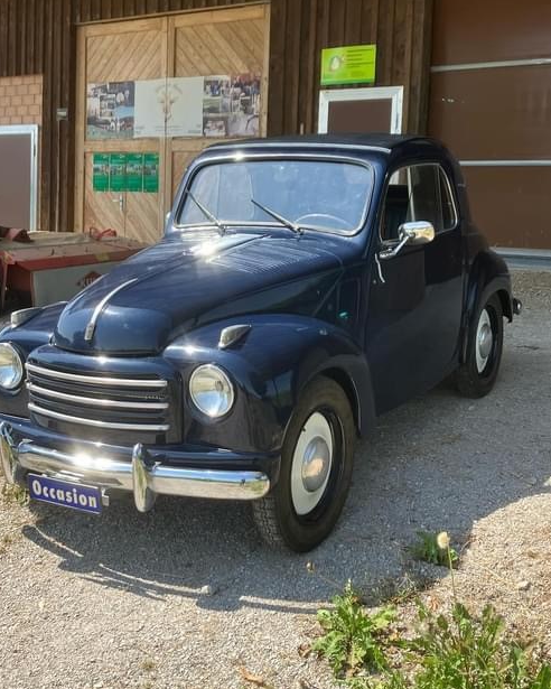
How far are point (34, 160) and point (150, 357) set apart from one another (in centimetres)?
1346

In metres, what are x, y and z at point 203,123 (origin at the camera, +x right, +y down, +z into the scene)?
(-1.17, -3.57, 13.37)

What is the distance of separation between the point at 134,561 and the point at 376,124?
943 centimetres

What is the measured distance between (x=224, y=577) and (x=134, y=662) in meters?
0.59

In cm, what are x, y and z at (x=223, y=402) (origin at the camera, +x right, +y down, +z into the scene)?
(-19, 21, 311)

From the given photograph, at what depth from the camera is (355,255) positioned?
3968 millimetres

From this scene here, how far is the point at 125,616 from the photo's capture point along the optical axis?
3067 mm

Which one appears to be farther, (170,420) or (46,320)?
(46,320)

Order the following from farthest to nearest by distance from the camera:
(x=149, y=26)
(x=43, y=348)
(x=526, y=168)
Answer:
(x=149, y=26) → (x=526, y=168) → (x=43, y=348)

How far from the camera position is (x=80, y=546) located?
360cm

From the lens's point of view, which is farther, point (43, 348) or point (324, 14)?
point (324, 14)

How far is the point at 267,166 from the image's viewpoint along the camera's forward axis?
446 cm

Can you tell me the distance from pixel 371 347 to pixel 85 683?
1.99 metres

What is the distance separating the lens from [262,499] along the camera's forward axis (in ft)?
10.6

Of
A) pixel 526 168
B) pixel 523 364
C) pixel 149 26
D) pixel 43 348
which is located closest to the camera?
pixel 43 348

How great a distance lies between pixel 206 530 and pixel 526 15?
31.0 feet

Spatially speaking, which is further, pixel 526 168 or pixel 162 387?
pixel 526 168

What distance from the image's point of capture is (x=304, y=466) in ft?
11.1

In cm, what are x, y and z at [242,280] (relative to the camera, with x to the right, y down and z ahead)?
(-14, -28, 360)

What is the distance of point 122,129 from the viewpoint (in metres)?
14.4

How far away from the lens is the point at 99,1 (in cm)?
1437

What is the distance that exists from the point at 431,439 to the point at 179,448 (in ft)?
6.58

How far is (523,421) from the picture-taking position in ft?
16.5
